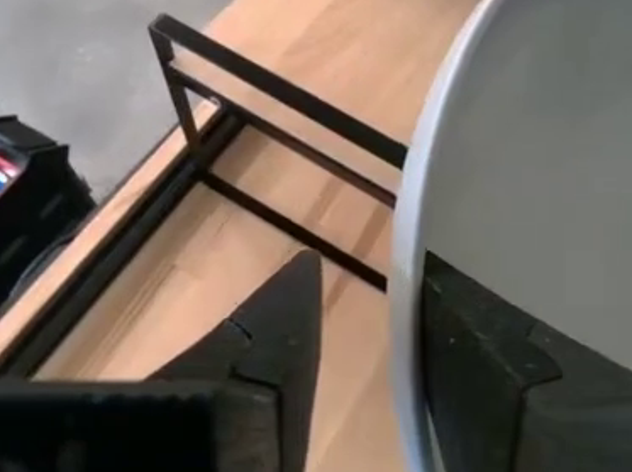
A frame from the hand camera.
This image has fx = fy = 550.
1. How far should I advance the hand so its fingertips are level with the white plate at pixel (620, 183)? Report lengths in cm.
5.7
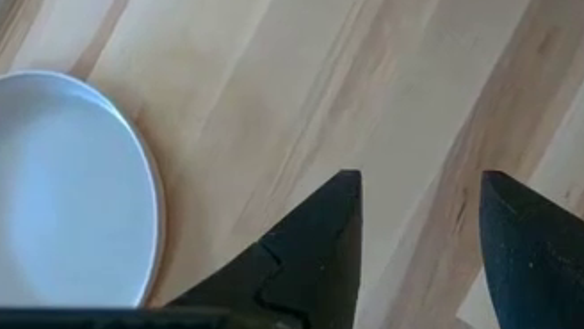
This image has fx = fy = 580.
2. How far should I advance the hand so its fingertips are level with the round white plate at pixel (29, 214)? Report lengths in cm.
21.9
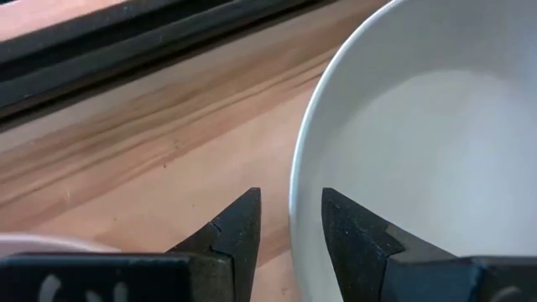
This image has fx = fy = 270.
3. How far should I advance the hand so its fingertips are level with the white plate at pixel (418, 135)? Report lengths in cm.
3.0
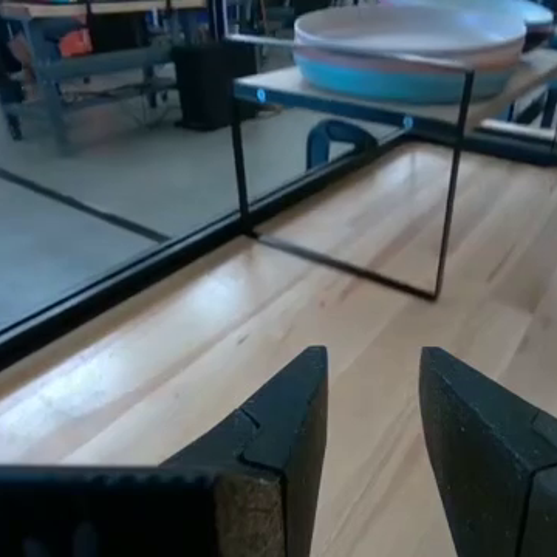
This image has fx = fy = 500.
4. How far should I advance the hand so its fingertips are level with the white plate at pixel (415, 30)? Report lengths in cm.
41.6
